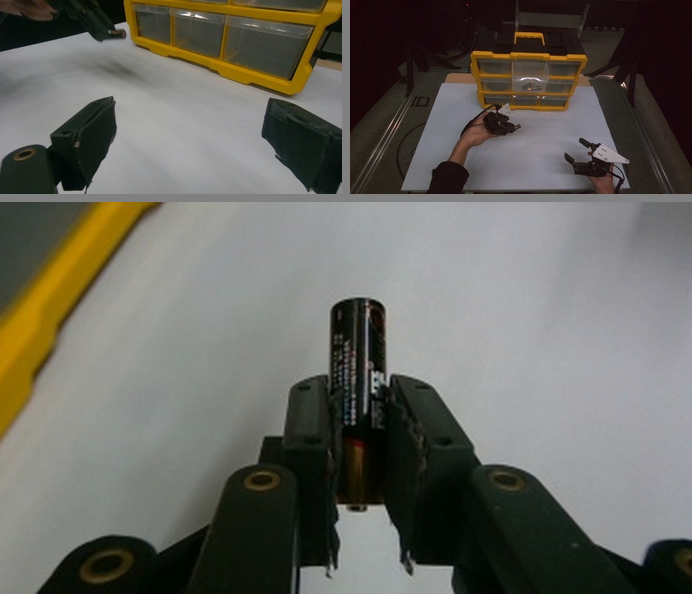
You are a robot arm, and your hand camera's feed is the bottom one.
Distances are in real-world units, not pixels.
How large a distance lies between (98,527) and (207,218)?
0.539 ft

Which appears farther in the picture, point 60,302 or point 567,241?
point 567,241

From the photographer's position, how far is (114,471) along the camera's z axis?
0.180 m

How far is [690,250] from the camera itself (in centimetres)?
25.0

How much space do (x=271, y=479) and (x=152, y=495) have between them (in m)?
0.130

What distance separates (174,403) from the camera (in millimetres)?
193

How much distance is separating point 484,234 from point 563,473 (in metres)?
0.132

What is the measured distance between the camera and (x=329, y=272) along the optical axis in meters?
0.224

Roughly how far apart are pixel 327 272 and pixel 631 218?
17.7 cm

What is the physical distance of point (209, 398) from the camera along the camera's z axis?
195 millimetres

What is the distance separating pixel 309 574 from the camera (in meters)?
0.174

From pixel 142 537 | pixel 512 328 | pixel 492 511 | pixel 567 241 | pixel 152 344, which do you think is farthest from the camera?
pixel 567 241

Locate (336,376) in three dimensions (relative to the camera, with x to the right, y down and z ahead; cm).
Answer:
(-0.2, -0.6, 10.9)

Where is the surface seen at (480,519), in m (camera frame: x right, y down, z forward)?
(0.020, 0.019, 0.067)

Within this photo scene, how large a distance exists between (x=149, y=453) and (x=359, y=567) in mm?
102

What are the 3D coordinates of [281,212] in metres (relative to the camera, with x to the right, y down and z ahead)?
(-0.036, -0.102, 0.235)

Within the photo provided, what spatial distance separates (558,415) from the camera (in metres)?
0.209

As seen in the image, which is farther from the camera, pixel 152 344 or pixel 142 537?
pixel 152 344

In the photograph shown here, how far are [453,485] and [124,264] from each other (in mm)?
210

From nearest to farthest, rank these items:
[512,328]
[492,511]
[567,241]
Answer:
1. [492,511]
2. [512,328]
3. [567,241]

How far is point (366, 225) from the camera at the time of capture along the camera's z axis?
237mm

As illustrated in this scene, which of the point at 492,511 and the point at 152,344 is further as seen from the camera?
the point at 152,344

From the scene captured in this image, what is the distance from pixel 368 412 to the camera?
0.338ft
